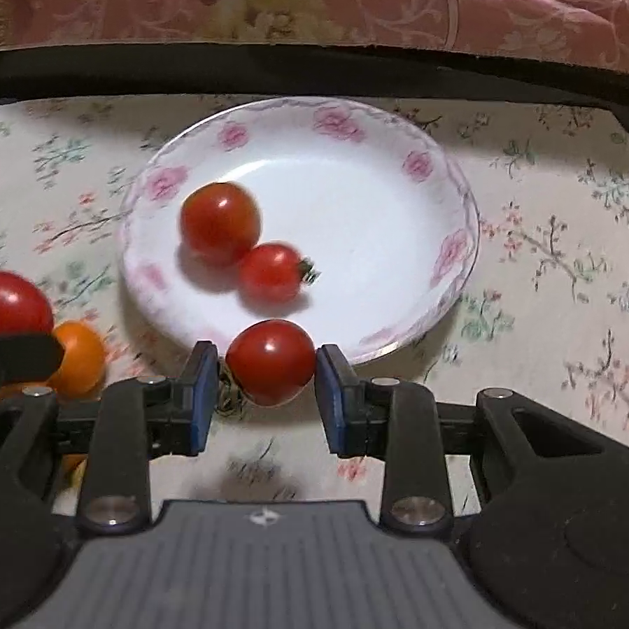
| far object the red tomato at x=268, y=359 vs the flowery cloth at x=583, y=306 | the flowery cloth |
| width of the red tomato at x=268, y=359 | 24 mm |
| the cherry tomato at x=222, y=224 real width | 40 mm |
| closer: the cherry tomato at x=222, y=224 or the white floral plate | the cherry tomato |
